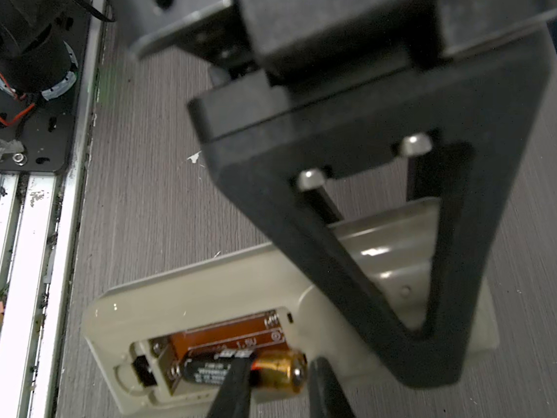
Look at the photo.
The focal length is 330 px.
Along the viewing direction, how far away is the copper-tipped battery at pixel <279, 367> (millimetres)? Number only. 97
